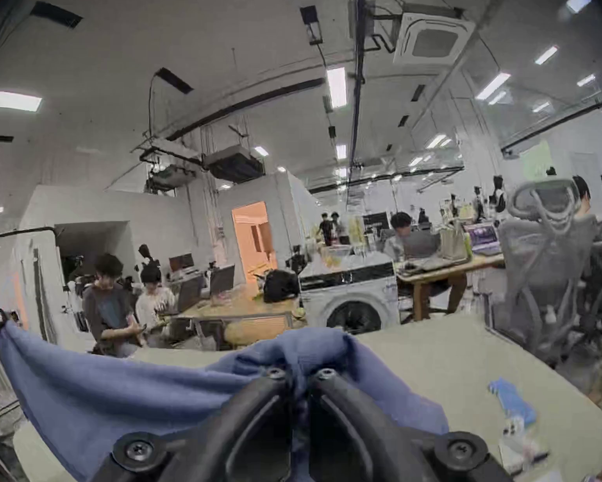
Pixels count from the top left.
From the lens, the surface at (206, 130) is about 5.82 m away.
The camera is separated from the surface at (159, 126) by 4.92 m.
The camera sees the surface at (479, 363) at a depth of 0.50 m.
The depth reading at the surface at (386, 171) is 7.71 m.
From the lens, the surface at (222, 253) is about 6.31 m away.
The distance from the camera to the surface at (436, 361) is 0.61 m.
